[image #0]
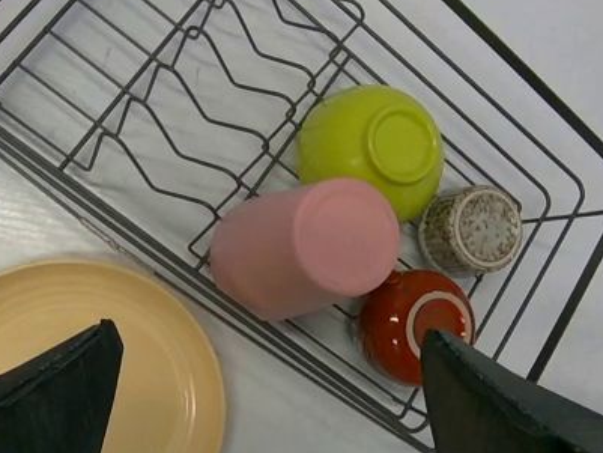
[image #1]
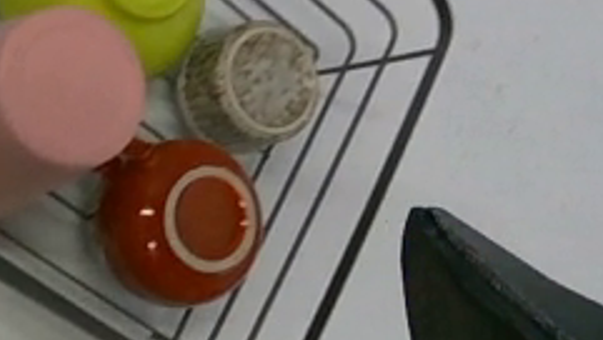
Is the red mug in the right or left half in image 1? left
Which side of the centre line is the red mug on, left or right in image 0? right
